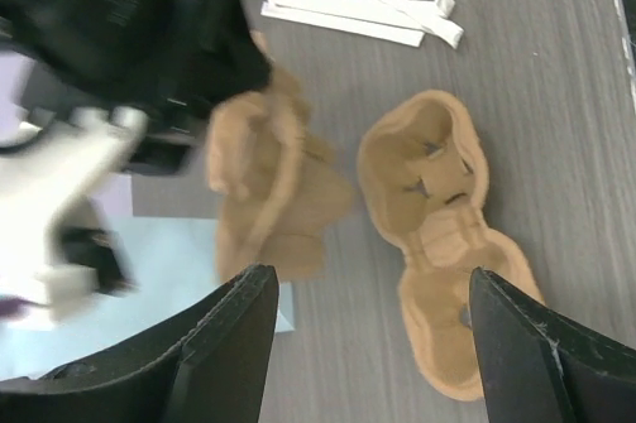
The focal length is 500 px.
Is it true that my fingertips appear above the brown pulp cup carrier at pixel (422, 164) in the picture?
No

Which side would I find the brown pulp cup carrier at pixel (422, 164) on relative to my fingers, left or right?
Right

